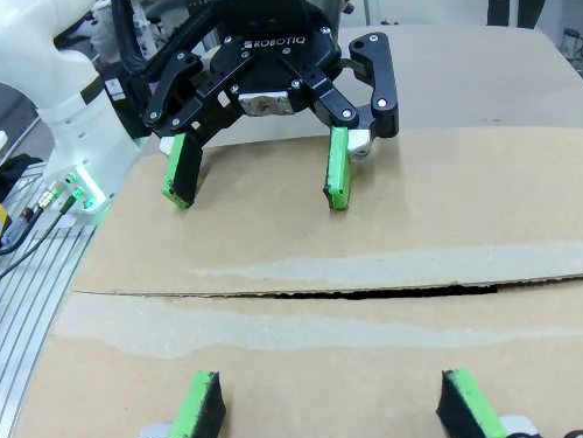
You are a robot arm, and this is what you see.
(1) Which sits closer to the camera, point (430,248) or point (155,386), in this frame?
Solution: point (155,386)
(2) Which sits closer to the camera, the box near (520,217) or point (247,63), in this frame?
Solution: box near (520,217)
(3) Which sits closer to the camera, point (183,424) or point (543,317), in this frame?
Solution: point (183,424)
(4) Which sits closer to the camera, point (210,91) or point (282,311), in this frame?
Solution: point (282,311)
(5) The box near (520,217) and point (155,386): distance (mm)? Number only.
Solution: 195
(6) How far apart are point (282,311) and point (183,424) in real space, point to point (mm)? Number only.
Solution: 85
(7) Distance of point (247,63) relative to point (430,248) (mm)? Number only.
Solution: 152
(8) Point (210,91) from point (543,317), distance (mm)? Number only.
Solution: 216
